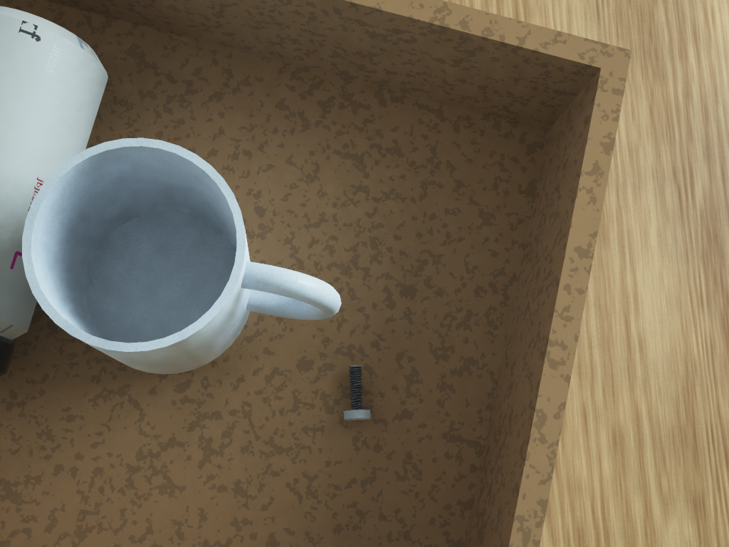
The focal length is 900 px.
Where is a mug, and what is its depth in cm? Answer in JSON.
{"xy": [153, 258], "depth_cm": 39.0}
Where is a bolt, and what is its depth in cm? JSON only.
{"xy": [356, 396], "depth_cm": 38.3}
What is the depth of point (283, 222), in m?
0.402
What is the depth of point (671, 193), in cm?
42.5
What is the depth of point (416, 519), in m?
0.383
